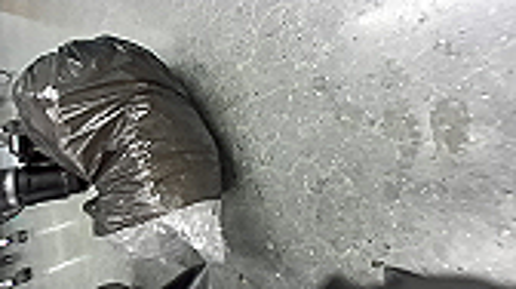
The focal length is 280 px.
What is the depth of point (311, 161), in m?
0.325
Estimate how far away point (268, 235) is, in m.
0.369
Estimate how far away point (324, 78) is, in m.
0.312
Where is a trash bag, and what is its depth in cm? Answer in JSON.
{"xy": [112, 121], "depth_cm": 28.8}
